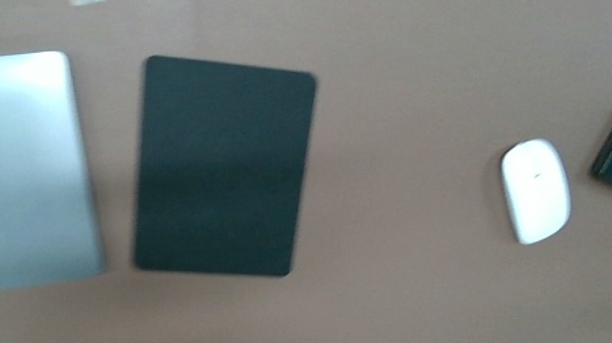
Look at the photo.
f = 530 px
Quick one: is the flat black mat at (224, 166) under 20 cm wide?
yes
